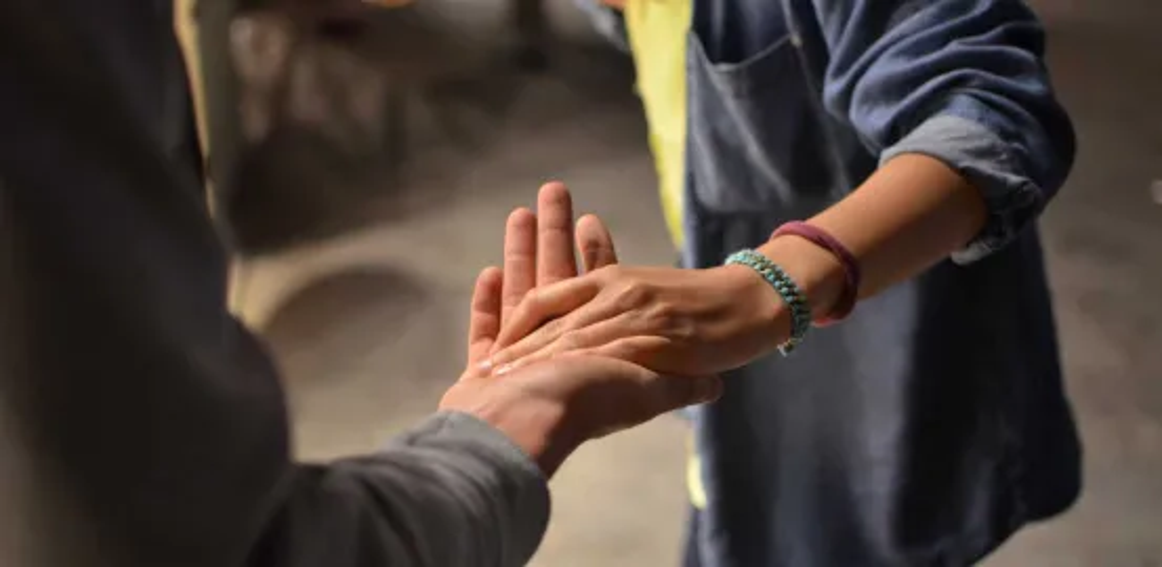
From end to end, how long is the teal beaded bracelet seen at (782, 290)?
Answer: The object referred to as the teal beaded bracelet seen at (782, 290) is roughly 2.4 inches long.
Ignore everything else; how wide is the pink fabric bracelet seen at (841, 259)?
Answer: Side to side, the width of the pink fabric bracelet seen at (841, 259) is about 2.5 inches.
